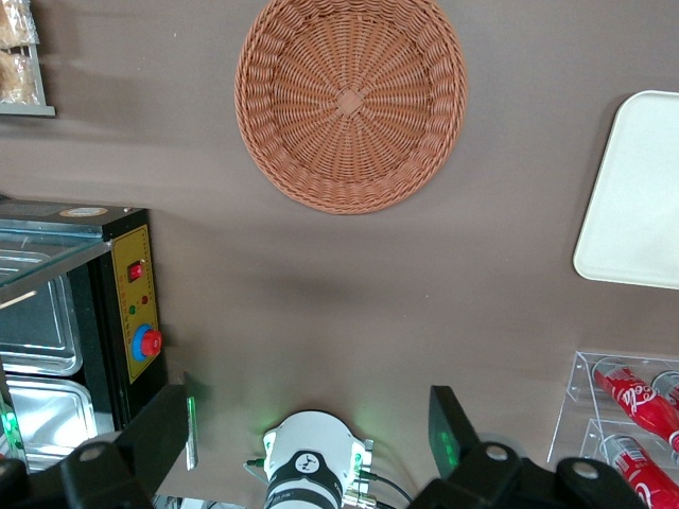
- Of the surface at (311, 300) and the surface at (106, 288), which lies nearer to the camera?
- the surface at (106, 288)
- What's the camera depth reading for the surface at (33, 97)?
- roughly 57.2 centimeters
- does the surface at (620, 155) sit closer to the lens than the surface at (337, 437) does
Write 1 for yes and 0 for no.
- 1
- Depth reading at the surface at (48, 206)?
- roughly 62.1 centimeters
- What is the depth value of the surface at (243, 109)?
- roughly 53.2 centimeters
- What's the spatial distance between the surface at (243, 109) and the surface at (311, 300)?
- roughly 30.8 centimeters
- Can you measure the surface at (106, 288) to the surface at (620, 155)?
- roughly 72.4 centimeters
